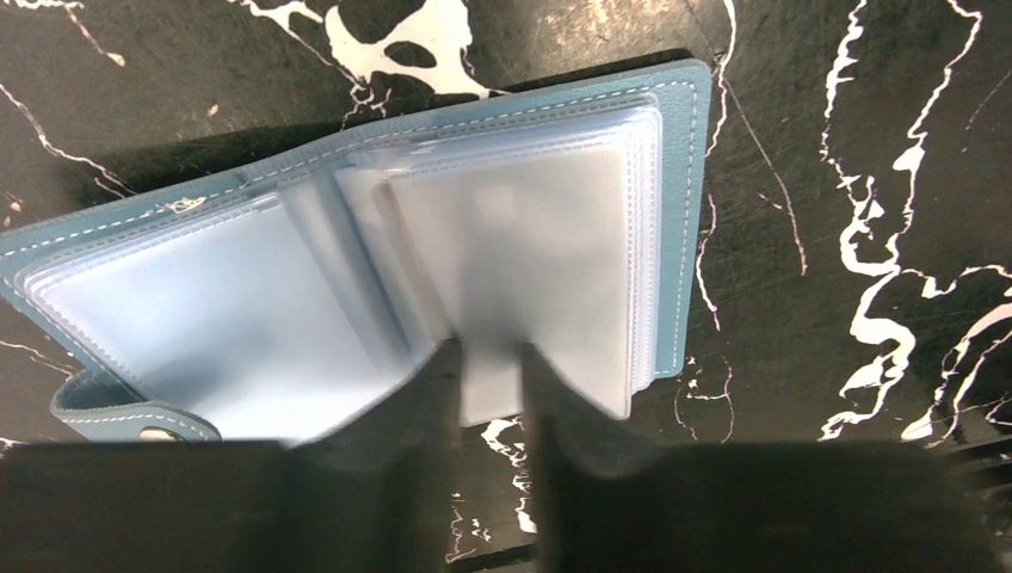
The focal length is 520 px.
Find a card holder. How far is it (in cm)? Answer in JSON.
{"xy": [251, 295], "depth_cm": 12.7}
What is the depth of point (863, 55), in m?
0.112
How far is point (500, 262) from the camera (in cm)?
12.7
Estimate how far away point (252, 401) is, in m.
0.149
